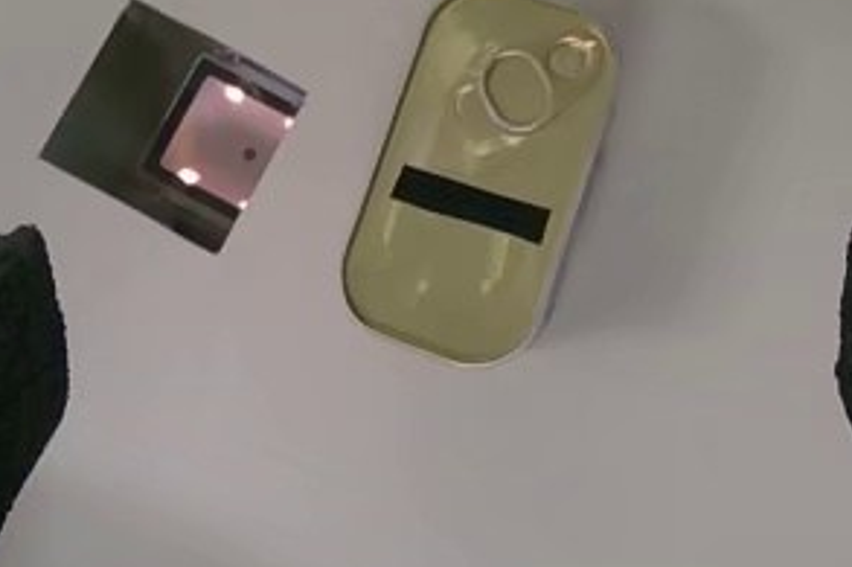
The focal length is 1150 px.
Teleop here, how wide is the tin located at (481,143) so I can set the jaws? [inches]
~2.2 inches
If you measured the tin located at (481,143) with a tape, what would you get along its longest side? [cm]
~9.9 centimetres
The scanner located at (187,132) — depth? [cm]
~36.5 centimetres
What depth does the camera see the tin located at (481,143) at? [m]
~0.303 metres
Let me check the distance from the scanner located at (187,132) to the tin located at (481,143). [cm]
~11.5 centimetres
